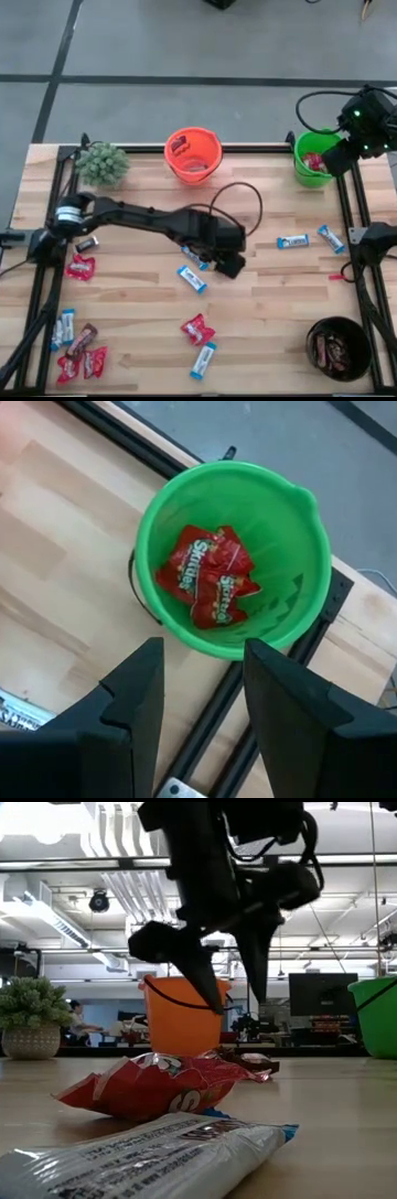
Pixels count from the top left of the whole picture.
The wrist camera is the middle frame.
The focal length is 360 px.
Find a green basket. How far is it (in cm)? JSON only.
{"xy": [269, 622], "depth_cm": 33.9}
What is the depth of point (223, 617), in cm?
37.5
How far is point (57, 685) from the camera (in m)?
0.39
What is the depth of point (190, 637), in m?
0.28
